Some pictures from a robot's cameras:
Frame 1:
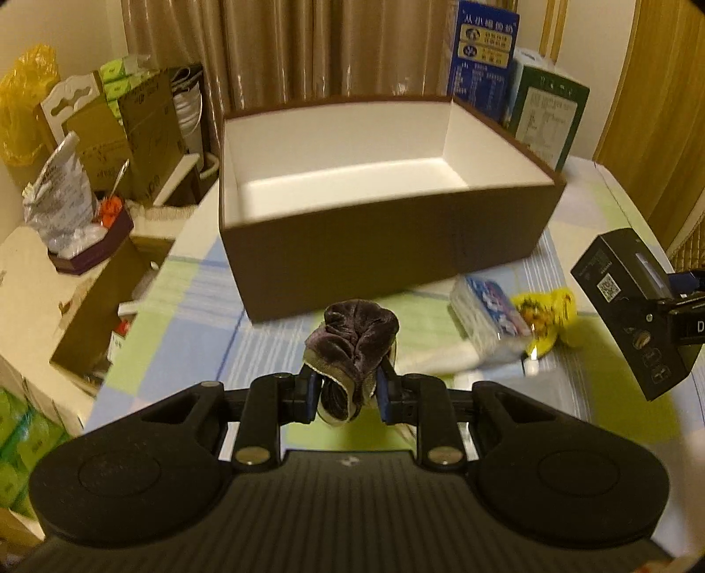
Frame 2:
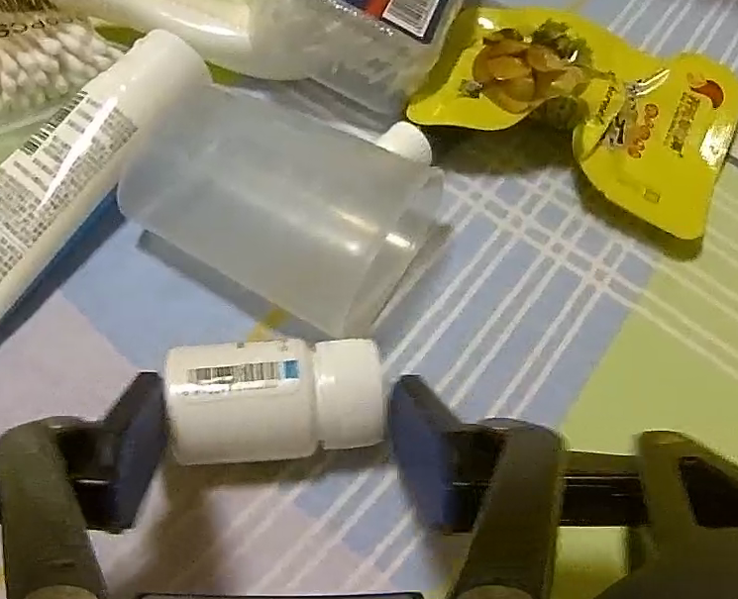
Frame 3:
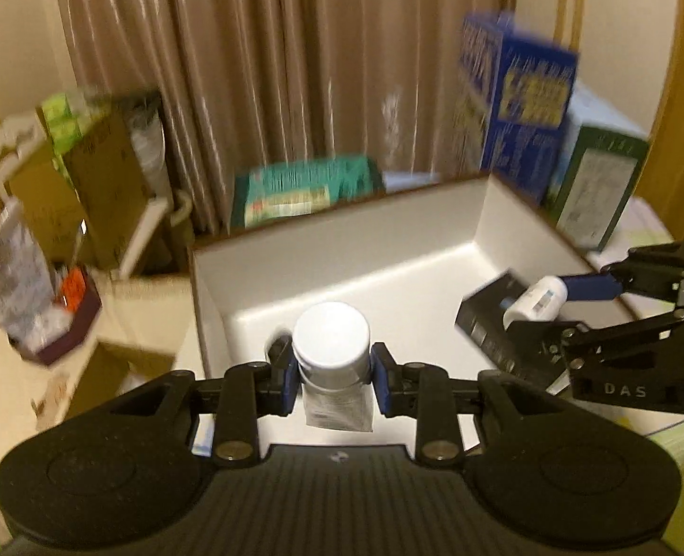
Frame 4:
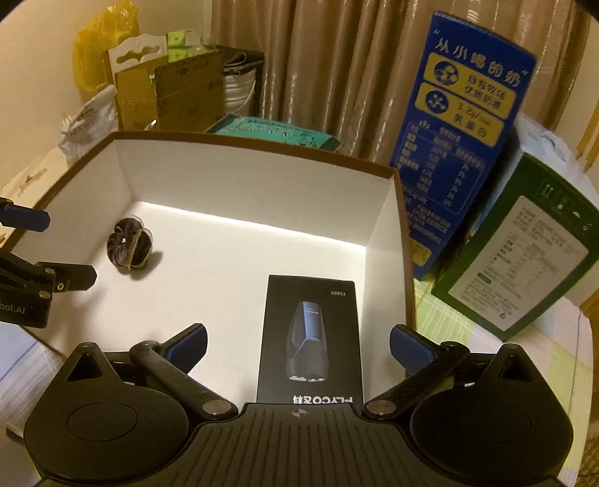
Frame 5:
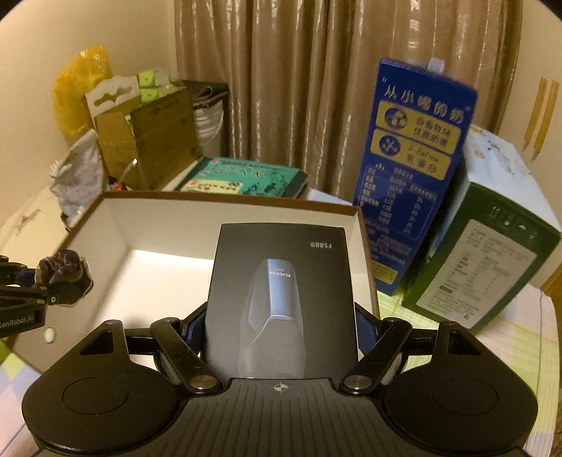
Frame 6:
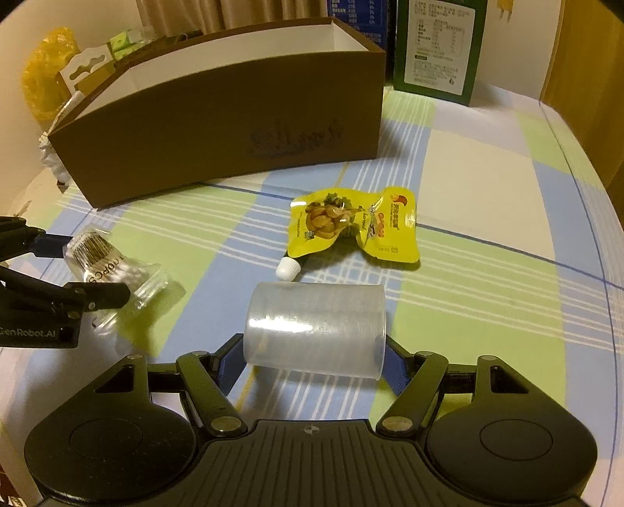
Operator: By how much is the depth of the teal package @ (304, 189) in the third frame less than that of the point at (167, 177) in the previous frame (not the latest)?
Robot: 60.7 centimeters
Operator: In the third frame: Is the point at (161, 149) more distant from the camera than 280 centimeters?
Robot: No
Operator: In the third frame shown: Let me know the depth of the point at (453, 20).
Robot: Roughly 92.2 centimeters
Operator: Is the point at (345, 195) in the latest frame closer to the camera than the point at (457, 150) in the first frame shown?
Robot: Yes
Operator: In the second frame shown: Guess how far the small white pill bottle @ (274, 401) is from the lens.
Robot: Roughly 13.5 centimeters
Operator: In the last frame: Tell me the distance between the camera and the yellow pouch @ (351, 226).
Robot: Roughly 20.4 centimeters
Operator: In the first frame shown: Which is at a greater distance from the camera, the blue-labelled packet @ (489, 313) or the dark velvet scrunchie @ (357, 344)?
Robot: The blue-labelled packet
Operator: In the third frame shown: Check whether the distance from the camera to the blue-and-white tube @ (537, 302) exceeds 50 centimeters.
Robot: No
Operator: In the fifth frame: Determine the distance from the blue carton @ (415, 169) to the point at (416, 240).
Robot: Roughly 8.2 centimeters
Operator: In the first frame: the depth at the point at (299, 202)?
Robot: Roughly 41.0 centimeters
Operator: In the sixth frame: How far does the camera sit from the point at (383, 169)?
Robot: Roughly 26.7 centimeters
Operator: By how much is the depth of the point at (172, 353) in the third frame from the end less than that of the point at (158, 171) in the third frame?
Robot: 107.6 centimeters
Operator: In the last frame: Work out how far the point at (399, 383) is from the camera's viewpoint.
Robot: Roughly 10.4 centimeters
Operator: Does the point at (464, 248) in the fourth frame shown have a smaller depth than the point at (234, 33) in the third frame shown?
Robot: Yes
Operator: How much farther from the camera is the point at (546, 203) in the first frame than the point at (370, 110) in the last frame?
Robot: 6.1 centimeters
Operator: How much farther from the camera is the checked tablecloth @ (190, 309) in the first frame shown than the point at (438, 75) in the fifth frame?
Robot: 15.5 centimeters
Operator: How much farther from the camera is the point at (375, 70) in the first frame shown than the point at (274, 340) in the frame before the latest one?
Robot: 110.5 centimeters
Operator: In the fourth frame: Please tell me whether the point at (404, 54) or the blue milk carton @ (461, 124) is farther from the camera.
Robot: The point at (404, 54)
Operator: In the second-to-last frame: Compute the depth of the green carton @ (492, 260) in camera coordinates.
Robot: Roughly 20.1 centimeters
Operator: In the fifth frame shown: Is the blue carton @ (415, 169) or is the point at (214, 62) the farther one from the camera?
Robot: The point at (214, 62)
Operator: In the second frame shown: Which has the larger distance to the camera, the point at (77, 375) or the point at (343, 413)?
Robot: The point at (77, 375)
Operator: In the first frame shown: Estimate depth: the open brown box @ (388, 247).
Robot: Roughly 26.8 centimeters
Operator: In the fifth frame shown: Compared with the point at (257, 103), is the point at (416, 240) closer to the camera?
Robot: Yes
